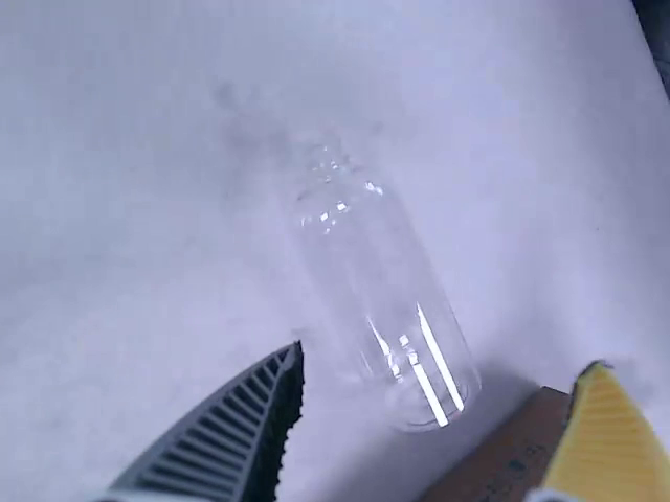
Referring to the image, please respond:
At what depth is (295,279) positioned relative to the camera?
0.593ft

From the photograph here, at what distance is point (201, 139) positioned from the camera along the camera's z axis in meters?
0.164

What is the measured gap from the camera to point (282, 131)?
17.4 centimetres

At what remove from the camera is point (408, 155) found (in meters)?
0.197

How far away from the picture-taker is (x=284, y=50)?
0.564 ft

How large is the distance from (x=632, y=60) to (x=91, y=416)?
0.292 meters

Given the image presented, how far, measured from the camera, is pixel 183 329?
16.7 cm

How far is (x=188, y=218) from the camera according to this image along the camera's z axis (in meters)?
0.165

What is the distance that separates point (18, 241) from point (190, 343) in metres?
0.063

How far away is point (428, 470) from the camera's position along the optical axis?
0.688 ft

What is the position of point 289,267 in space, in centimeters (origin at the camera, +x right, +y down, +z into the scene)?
(-1.8, 0.5, 17.9)

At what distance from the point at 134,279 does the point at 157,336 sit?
2.1 cm

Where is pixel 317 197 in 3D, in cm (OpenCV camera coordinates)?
(-0.7, -2.2, 18.2)

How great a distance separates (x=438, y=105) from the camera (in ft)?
0.656

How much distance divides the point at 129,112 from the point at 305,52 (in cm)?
6.6

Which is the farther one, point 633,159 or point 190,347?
point 633,159

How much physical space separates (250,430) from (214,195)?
99mm

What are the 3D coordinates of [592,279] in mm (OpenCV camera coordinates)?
(130, 13, 241)

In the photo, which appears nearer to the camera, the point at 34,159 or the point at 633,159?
the point at 34,159

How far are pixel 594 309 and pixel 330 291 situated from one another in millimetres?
145
